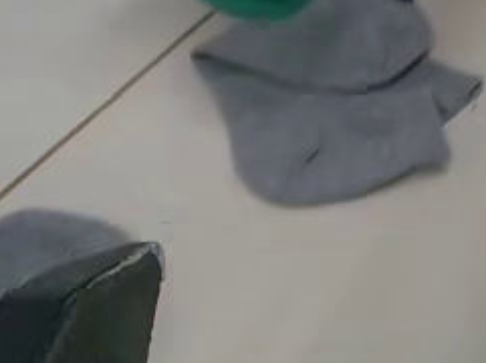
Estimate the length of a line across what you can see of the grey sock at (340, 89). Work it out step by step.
Physical size ~ 8.6 cm
Endpoints: (230, 132), (428, 56)
Size in pixels = sqrt((428 - 230)**2 + (132 - 56)**2) = 212 px
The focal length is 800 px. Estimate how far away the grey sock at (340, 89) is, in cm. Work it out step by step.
Depth = focal length * physical size / size in pixels = 800 * 8.6 / 212 = 32.5 cm
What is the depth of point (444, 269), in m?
0.249
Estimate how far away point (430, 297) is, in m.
0.241
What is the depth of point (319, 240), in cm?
26.2
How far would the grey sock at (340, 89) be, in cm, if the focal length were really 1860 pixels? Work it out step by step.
Depth = focal length * physical size / size in pixels = 1860 * 8.6 / 212 = 75.5 cm
